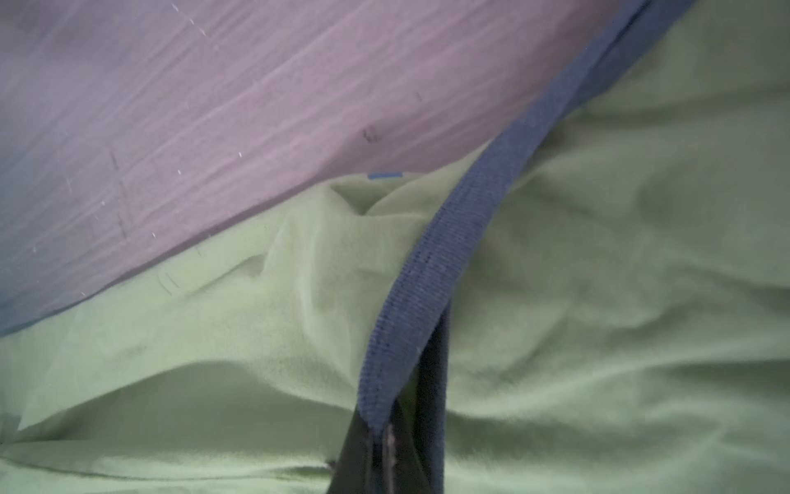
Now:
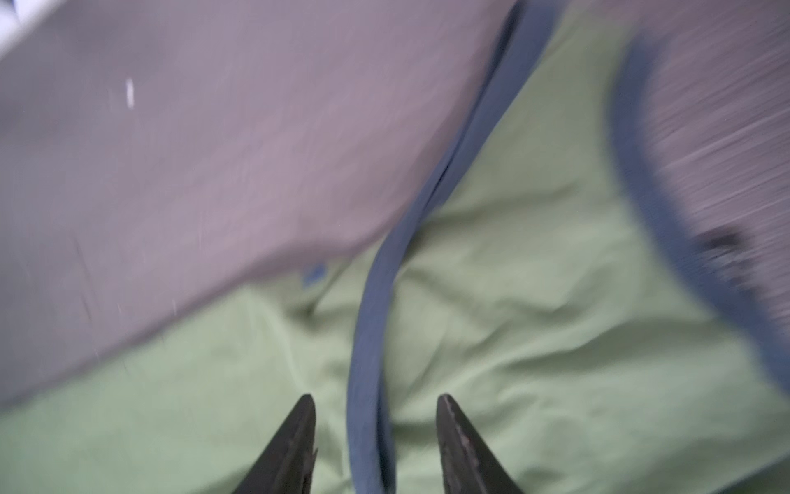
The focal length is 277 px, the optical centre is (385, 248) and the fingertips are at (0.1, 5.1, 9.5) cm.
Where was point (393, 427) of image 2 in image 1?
[464, 417]
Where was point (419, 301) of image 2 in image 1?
[542, 248]
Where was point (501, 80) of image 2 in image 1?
out of view
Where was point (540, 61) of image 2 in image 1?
out of view
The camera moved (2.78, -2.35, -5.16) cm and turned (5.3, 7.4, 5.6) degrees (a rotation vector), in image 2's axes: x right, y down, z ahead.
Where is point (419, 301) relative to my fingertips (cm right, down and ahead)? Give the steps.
Same point in image 1: (542, 248)
Lens distortion: small
With the camera's turn undone = (542, 248) rotated by (-5.3, -7.4, -5.6) degrees = (499, 260)
Disparity in x = 499 - 419 = 80 px
Pixels from centre = 499 - 385 = 114 px
Depth = (focal length · move right - pixels from centre · move ahead) / disparity = (277 · 2.78 - 114 · (-5.16)) / 80 = (770.06 - (-588.24)) / 80 = 1358.3 / 80 = 17.0 cm
Right of the camera ≈ 2.1 cm
Down from the camera ≈ 3.1 cm
From the fingertips = (right, down, depth) - fingertips = (2.1, 3.1, 17.0) - (0.1, 5.1, 9.5) = (2.0, -2.0, 7.5) cm
Between the fingers? no
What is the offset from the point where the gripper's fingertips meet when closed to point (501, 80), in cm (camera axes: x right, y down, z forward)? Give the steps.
Same point in image 1: out of view, so can't triangulate
Estimated depth ≈ 16.2 cm
Right of the camera ≈ 6.8 cm
Down from the camera ≈ -9.2 cm
From the fingertips = (right, down, depth) - fingertips = (6.8, -9.2, 16.2) - (0.1, 5.1, 9.5) = (6.7, -14.3, 6.7) cm
Between the fingers? no
